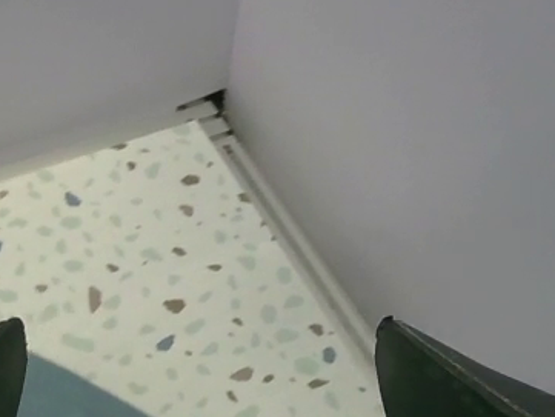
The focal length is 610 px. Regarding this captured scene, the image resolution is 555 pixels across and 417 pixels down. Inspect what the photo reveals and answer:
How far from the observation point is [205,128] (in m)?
0.697

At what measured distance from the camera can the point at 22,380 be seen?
0.137m

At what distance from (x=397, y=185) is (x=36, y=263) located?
1.089 ft

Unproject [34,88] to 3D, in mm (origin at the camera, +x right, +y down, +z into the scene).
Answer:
(-237, -118, 578)

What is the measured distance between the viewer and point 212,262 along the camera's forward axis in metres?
0.578

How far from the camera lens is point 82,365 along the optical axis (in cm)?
49.4

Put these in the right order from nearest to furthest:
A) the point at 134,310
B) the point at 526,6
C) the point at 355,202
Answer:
1. the point at 526,6
2. the point at 134,310
3. the point at 355,202

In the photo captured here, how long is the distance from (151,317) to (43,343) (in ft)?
0.318

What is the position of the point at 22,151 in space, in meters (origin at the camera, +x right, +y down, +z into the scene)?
(-0.268, -0.061, 0.617)

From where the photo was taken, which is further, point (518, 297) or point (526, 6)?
point (518, 297)

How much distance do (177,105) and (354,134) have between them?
25.2 cm

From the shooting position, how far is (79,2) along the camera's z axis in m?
0.540

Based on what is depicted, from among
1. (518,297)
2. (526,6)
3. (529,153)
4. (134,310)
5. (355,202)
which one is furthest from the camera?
(355,202)

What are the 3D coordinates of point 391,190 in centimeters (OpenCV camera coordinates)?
(9.4, -1.5, 52.5)

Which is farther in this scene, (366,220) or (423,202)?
(366,220)

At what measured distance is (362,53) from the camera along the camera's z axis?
0.504 metres

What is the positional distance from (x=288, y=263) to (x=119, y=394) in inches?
8.05

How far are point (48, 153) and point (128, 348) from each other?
0.245 meters

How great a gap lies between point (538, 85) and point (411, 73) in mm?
105

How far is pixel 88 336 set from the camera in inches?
20.11

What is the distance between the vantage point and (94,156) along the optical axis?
2.077ft

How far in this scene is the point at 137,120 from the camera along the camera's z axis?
678mm

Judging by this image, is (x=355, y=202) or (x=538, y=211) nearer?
(x=538, y=211)
